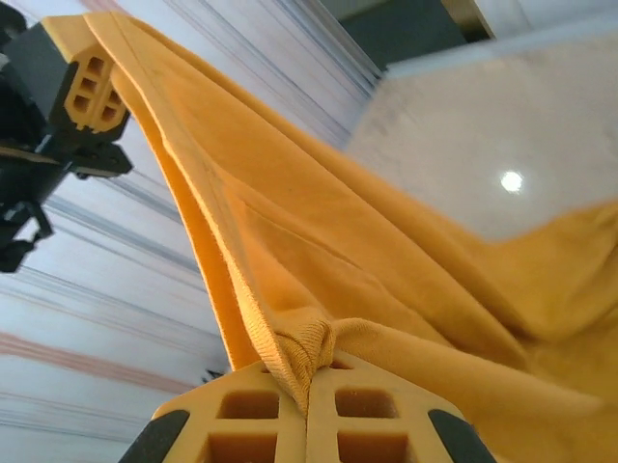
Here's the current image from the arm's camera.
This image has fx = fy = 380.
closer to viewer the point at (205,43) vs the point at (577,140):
point at (577,140)
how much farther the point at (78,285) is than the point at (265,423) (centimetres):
55.7
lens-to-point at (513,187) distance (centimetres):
46.6
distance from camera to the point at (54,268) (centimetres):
59.5
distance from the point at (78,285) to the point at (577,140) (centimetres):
73.7
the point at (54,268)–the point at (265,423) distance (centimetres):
66.3
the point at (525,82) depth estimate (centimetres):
52.6
